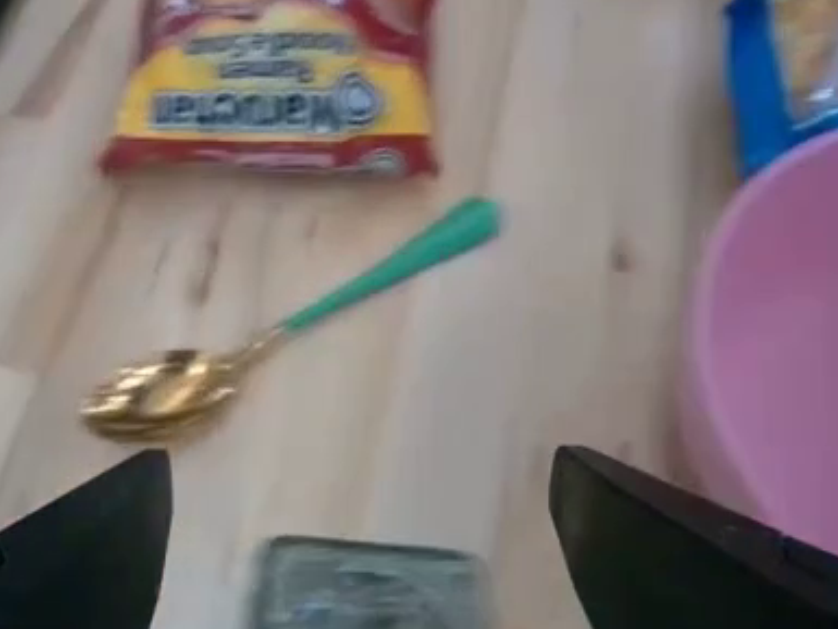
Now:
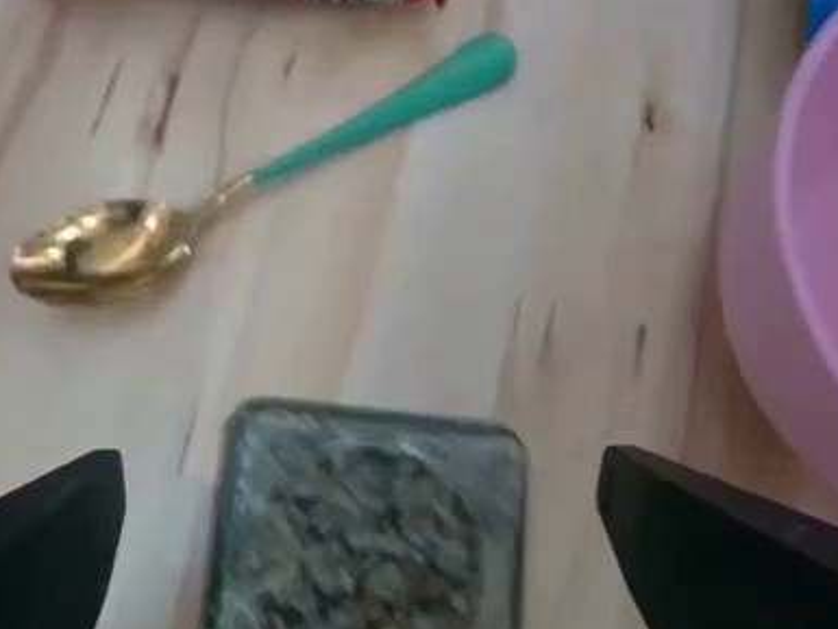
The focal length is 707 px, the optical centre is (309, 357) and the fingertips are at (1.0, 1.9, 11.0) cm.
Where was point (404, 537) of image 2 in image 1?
out of view
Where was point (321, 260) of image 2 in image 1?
[343, 395]
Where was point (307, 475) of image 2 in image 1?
[323, 595]
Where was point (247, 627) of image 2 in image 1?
out of view
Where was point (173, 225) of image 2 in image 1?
[217, 370]
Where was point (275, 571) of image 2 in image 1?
out of view
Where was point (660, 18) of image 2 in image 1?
[625, 174]
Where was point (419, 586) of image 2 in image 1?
out of view
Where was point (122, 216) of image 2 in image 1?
[175, 365]
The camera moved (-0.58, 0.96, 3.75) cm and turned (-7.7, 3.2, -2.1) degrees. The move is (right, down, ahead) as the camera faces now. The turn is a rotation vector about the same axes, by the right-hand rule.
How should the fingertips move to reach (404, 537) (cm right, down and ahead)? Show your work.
Same point in image 1: out of view, so can't triangulate
Depth by eye: about 9.5 cm
Right of the camera = (x - centre x) * depth / focal length = (404 - 309) * 9.5 / 707 = 1.3 cm
Down from the camera = (y - centre y) * depth / focal length = (537 - 357) * 9.5 / 707 = 2.4 cm
From the fingertips = (right, down, depth) - fingertips = (1.3, 2.4, 9.5) - (1.0, 1.9, 11.0) = (0.3, 0.5, -1.5) cm
Between the fingers? yes
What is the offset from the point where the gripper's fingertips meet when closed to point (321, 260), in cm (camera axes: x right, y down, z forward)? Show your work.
Same point in image 1: (343, 395)
Lens distortion: small
Without the rotation = (343, 395) rotated by (7.7, -3.2, 2.1) degrees = (304, 300)
Disparity in y = 300 - 260 = 40 px
Pixels from centre = 300 - 357 = -57 px
Depth = (focal length * move down - pixels from centre * move ahead) / disparity = (707 * 0.96 - (-57) * 3.75) / 40 = (678.72 - (-213.75)) / 40 = 892.47 / 40 = 22.3 cm
Right of the camera = (x - centre x) * depth / focal length = (321 - 309) * 22.3 / 707 = 0.4 cm
Down from the camera = (y - centre y) * depth / focal length = (260 - 357) * 22.3 / 707 = -3.1 cm
From the fingertips = (right, down, depth) - fingertips = (0.4, -3.1, 22.3) - (1.0, 1.9, 11.0) = (-0.6, -5.0, 11.3) cm
Between the fingers? no
